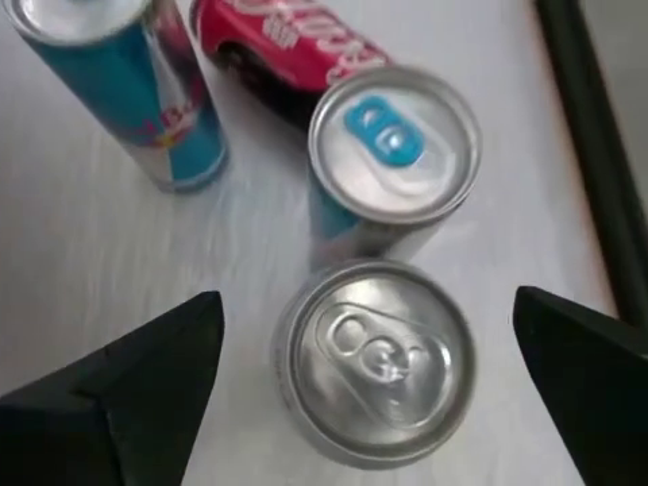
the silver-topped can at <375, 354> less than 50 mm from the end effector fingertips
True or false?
true
